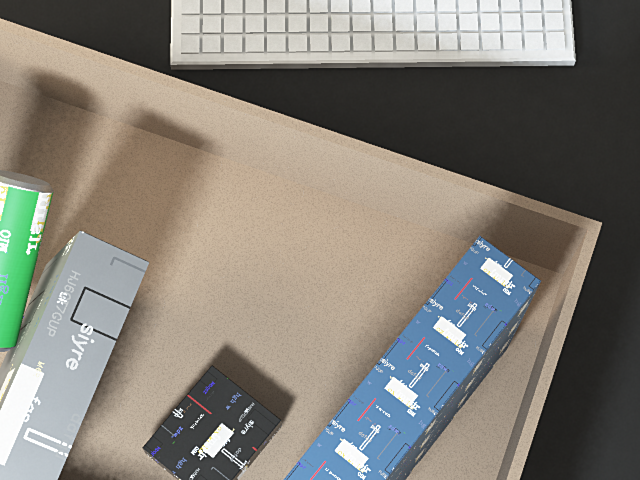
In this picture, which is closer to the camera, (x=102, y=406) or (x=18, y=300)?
(x=18, y=300)

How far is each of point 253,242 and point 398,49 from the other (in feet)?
0.709

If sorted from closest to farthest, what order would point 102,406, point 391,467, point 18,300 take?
point 391,467 → point 18,300 → point 102,406

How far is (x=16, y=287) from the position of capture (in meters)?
1.138

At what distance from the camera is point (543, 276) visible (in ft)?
4.130

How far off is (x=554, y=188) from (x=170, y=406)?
37.9 cm

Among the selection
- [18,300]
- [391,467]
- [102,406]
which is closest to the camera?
[391,467]

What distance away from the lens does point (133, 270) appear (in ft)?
3.634

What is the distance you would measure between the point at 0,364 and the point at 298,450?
257mm

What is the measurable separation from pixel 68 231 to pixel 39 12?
0.213 m

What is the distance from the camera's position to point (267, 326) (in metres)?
1.243

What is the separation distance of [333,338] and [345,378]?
3.6 centimetres

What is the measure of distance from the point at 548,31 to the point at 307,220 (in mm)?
276

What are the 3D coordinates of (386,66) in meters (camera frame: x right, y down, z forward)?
(0.059, -0.154, 1.319)

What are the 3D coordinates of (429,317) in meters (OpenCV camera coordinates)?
(0.077, 0.054, 1.042)

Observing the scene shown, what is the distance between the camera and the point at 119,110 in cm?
127.6

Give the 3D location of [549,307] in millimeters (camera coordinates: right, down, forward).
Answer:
(193, 57, 1250)

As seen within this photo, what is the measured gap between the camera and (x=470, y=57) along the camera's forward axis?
1312 mm

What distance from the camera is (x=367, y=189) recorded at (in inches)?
48.77

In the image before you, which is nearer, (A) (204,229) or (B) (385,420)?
(B) (385,420)

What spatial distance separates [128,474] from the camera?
1.203 m

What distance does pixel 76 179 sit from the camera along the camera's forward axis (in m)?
1.284
